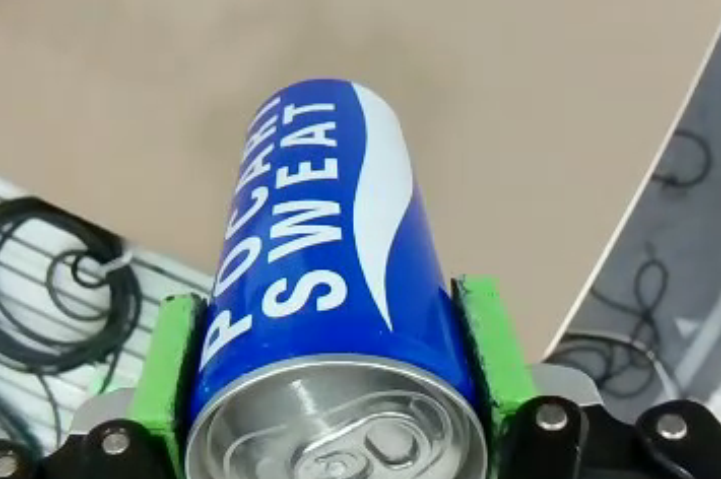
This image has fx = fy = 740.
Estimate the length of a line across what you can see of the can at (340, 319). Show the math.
True size ~ 4.3 cm
Edge pixels: (210, 308), (459, 330)
Size in the image = sqrt((459 - 210)**2 + (330 - 308)**2) = 250 px
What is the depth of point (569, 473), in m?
0.088
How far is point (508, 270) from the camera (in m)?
0.524
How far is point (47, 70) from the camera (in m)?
0.457
